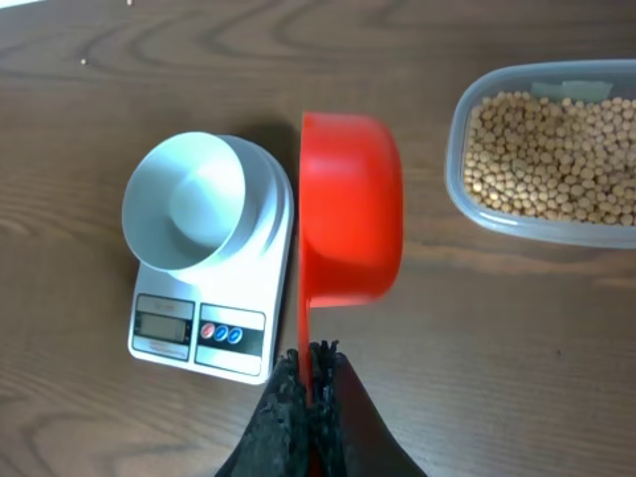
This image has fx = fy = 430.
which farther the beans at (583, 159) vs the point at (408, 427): The point at (408, 427)
